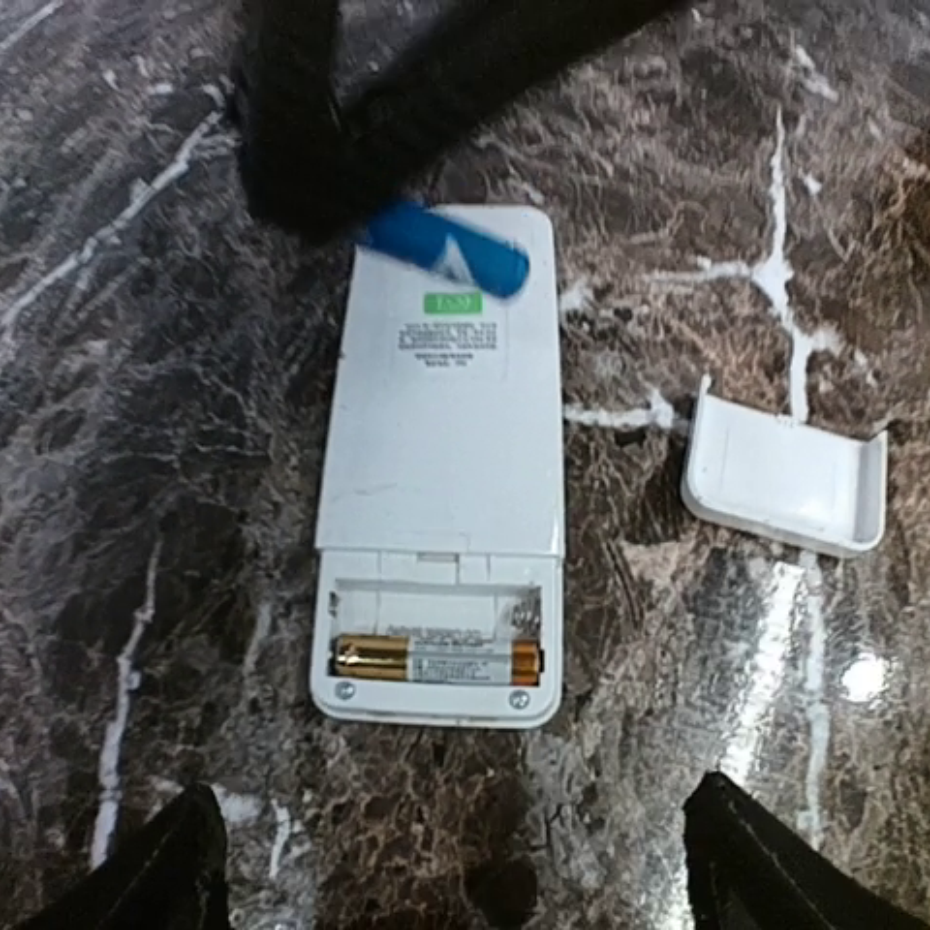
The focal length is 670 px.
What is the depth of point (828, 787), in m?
0.13
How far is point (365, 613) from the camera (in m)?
0.14
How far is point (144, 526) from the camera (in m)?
0.17
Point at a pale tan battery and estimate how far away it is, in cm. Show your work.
Location: (363, 657)
Edges: (334, 657), (541, 664)
Size in pixels = √((541 − 334)² + (664 − 657)²) = 207 px
Physical size ≈ 4.3 cm
Depth = focal length × physical size / size in pixels = 670 × 4.3 / 207 = 13.9 cm
